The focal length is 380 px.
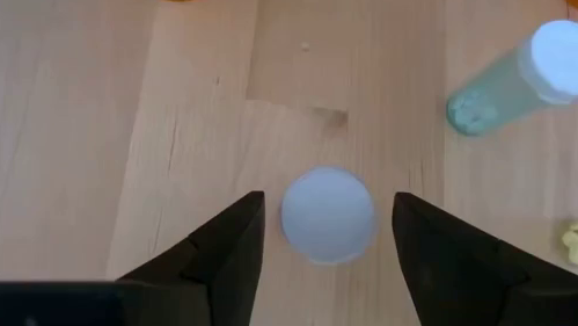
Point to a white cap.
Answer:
[327,216]

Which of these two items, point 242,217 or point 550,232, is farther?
point 550,232

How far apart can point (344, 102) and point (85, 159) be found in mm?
114

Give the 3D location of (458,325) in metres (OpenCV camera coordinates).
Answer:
(0.032, 0.030, 0.070)

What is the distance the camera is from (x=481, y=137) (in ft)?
0.567

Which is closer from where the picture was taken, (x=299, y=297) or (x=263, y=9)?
(x=299, y=297)

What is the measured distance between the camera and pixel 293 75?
0.170 m

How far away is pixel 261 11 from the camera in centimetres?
17.5

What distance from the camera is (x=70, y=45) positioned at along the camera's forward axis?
16.5 centimetres

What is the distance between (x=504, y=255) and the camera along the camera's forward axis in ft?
0.228

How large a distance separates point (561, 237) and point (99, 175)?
20.3 centimetres

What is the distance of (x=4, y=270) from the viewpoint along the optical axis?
0.477 feet

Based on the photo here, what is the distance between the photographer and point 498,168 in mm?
171

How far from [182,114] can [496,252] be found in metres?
0.131

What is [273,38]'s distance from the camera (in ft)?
0.568

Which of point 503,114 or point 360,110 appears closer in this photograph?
point 503,114

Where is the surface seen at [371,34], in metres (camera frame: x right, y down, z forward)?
(0.040, -0.062, 0.178)

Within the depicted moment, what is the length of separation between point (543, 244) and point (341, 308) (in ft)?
0.315
